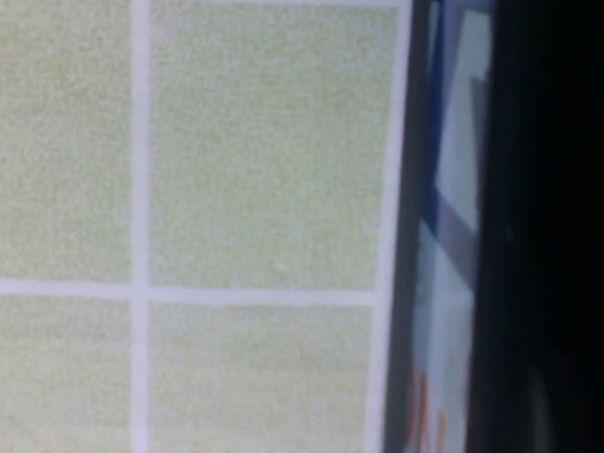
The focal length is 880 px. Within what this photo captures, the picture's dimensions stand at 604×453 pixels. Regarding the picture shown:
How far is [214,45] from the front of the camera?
131 millimetres

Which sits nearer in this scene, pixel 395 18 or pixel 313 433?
pixel 395 18

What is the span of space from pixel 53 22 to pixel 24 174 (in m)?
0.024

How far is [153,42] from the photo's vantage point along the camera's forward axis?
13.1 cm

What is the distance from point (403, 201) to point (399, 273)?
12 mm

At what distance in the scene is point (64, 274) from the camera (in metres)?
0.141

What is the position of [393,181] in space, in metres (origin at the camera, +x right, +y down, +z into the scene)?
(0.014, -0.007, 0.138)

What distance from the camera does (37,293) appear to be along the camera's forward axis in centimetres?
14.2

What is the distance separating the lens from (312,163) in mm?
137

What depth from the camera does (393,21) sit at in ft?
0.430

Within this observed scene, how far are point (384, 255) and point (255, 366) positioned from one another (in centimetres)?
2.9

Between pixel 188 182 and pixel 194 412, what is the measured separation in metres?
0.040

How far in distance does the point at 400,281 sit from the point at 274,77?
0.127 ft

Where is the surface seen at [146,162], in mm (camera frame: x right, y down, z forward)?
(-24, -10, 136)

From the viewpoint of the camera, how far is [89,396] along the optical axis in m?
0.148

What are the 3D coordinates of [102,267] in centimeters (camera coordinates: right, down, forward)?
(-3.2, 0.7, 14.1)

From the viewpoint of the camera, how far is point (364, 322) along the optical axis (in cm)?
14.5

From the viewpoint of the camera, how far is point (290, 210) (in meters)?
0.139

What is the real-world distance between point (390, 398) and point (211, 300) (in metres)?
0.035
